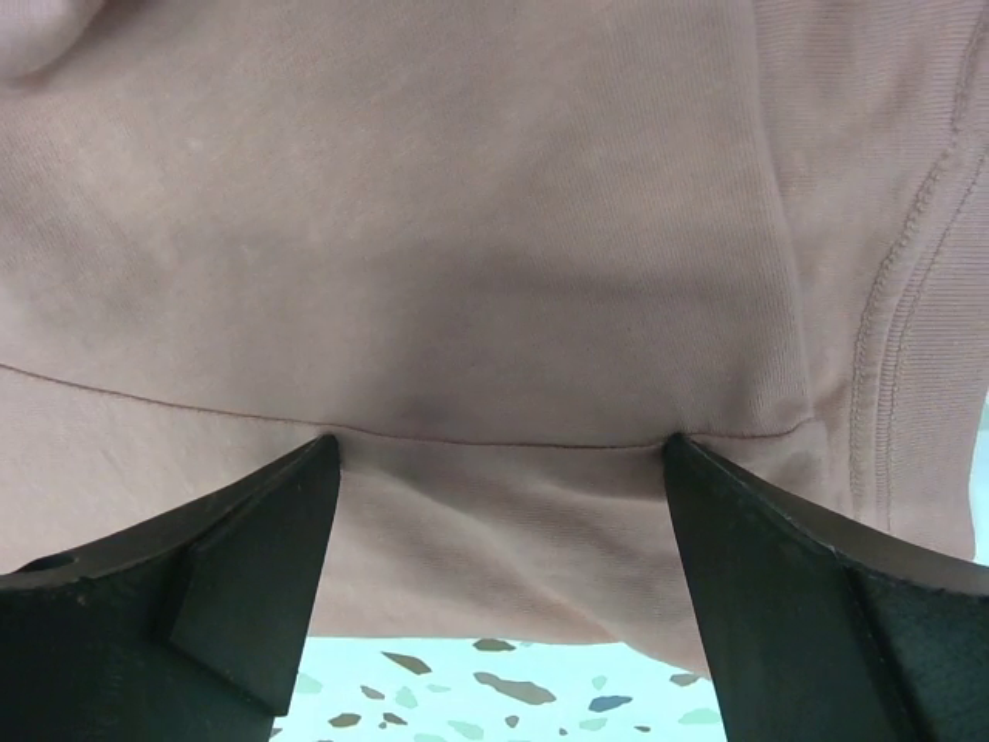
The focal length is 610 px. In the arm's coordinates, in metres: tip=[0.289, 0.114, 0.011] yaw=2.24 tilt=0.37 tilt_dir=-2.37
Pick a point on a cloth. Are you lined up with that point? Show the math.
Cloth: pixel (510, 243)
Going straight down, the gripper lands at: (501, 453)
Gap right in the picture ≈ 0.002 m
Gap up in the picture ≈ 0.053 m
Picture right, in the arm's axes = (cos(yaw), sin(yaw)) = (cos(2.24), sin(2.24)) = (-0.620, 0.784)
Picture up, in the arm's axes = (-sin(yaw), cos(yaw)) = (-0.784, -0.620)
Move = gap right · picture right + gap up · picture up = 0.002 · (-0.620, 0.784) + 0.053 · (-0.784, -0.620) = (-0.043, -0.031) m
Goal = tip + move = (0.289, 0.114) + (-0.043, -0.031) = (0.246, 0.083) m
Distance to move = √((-0.043)² + (-0.031)²) = 0.053 m
Lined up (within 0.02 m)? 0.053 ≥ 0.02, so no
